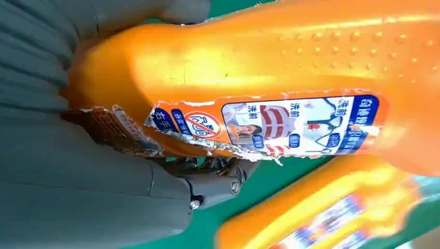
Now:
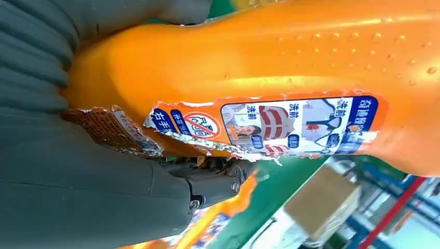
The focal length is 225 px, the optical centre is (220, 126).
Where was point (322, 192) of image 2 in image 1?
out of view
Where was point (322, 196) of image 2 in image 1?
out of view
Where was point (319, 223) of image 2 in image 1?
out of view
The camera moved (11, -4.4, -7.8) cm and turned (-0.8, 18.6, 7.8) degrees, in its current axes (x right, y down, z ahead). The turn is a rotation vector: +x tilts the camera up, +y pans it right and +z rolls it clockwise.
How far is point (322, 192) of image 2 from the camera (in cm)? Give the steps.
In image 1: out of view, so can't triangulate
Depth ≈ 70.8 cm
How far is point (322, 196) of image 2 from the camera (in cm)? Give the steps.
In image 1: out of view, so can't triangulate
Depth ≈ 70.3 cm
